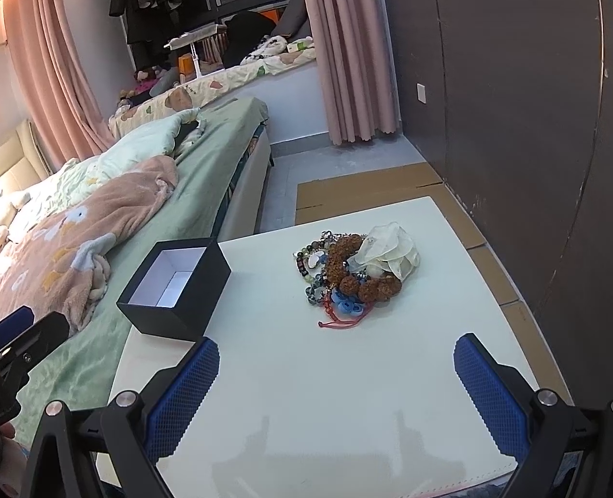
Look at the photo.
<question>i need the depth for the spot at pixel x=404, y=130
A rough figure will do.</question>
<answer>The spot at pixel x=404, y=130 sits about 1.70 m away.</answer>
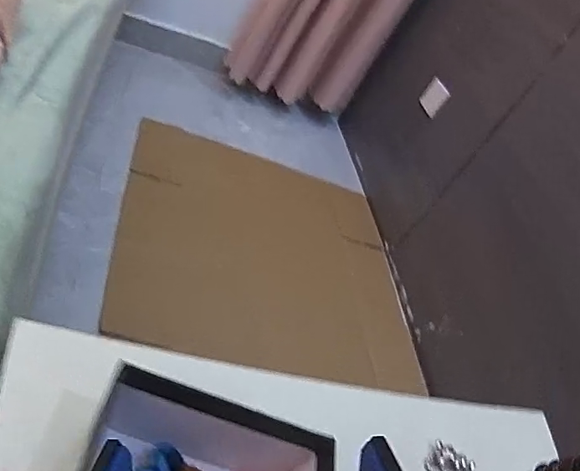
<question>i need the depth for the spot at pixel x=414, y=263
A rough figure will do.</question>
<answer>The spot at pixel x=414, y=263 sits about 1.25 m away.</answer>
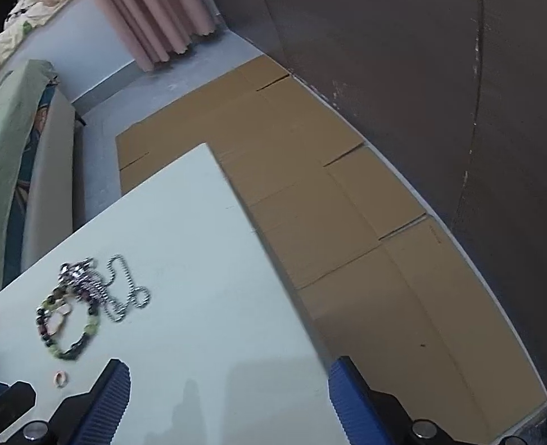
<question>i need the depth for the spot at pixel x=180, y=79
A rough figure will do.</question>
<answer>The spot at pixel x=180, y=79 sits about 1.38 m away.</answer>
